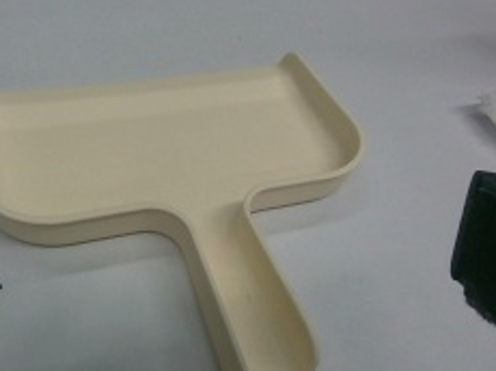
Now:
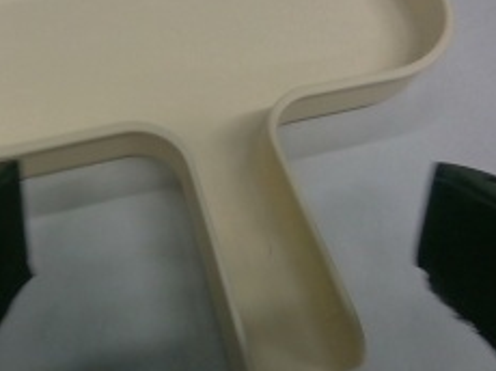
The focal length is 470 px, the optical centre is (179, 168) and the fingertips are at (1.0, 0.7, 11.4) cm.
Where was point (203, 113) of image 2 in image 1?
[197, 200]
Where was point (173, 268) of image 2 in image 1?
[177, 312]
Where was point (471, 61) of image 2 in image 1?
[382, 171]
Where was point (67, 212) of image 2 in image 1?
[98, 270]
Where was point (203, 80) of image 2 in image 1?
[196, 178]
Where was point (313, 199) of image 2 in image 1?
[280, 262]
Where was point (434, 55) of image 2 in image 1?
[354, 162]
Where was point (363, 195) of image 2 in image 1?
[314, 260]
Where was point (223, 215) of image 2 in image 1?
[215, 272]
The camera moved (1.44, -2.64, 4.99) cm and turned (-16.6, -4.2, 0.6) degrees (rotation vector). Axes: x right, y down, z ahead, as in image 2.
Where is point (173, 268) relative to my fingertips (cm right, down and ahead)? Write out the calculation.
In image 1: (177, 312)
Lens distortion: small
Corrected for the turn = (177, 312) rotated by (16.6, 4.2, -0.6) degrees = (212, 172)
Parallax in y = 172 - 268 = -96 px
Pixels from centre = 172 - 168 = 4 px
Depth = (focal length * move down - pixels from centre * move ahead) / parallax = (470 * (-2.64) - 4 * 4.99) / (-96) = (-1240.8 - 19.96) / (-96) = -1260.76 / (-96) = 13.1 cm
Right of the camera = (x - centre x) * depth / focal length = (173 - 179) * 13.1 / 470 = -0.2 cm
Down from the camera = (y - centre y) * depth / focal length = (268 - 168) * 13.1 / 470 = 2.8 cm
Offset = (right, down, depth) - fingertips = (-0.2, 2.8, 13.1) - (1.0, 0.7, 11.4) = (-1.2, 2.1, 1.7) cm
Between the fingers? no
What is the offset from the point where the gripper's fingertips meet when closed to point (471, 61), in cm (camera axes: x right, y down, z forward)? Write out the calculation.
In image 1: (382, 171)
Lens distortion: small
Corrected for the turn = (382, 171) rotated by (16.6, 4.2, -0.6) degrees = (434, 26)
Parallax in x = 434 - 471 = -37 px
Pixels from centre = 434 - 179 = 255 px
Depth = (focal length * move right - pixels from centre * move ahead) / parallax = (470 * 1.44 - 255 * 4.99) / (-37) = (676.8 - 1272.45) / (-37) = -595.65 / (-37) = 16.1 cm
Right of the camera = (x - centre x) * depth / focal length = (471 - 179) * 16.1 / 470 = 10.0 cm
Down from the camera = (y - centre y) * depth / focal length = (61 - 168) * 16.1 / 470 = -3.7 cm
Offset = (right, down, depth) - fingertips = (10.0, -3.7, 16.1) - (1.0, 0.7, 11.4) = (9.0, -4.4, 4.7) cm
Between the fingers? no
